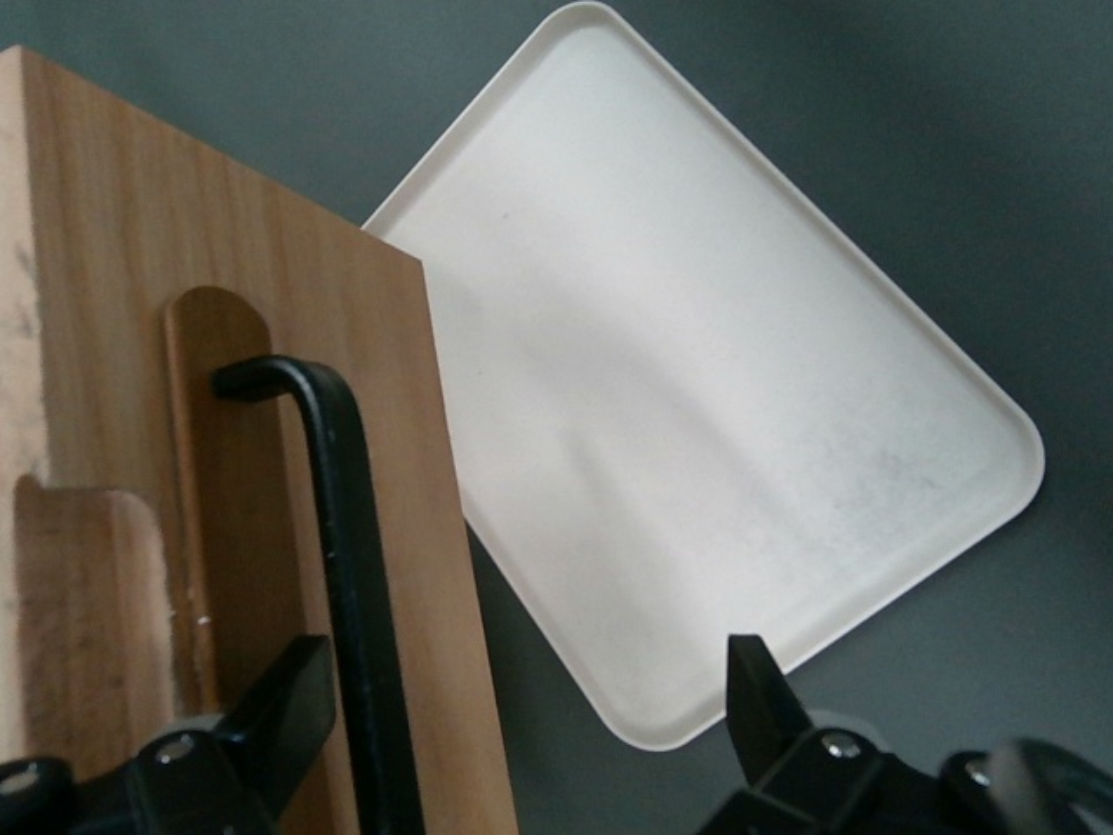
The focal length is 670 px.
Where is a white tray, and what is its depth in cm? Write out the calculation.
Pixel: (720, 435)
Endpoints: (416, 169), (865, 618)
Span in pixels = √((865 - 416)² + (618 - 169)²) = 635 px
True span ≈ 38.6 cm
Distance from the camera = focal length × true span / span in pixels = 670 × 38.6 / 635 = 40.7 cm
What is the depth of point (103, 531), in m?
0.131
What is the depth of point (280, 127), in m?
0.508
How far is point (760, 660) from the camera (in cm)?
12.5
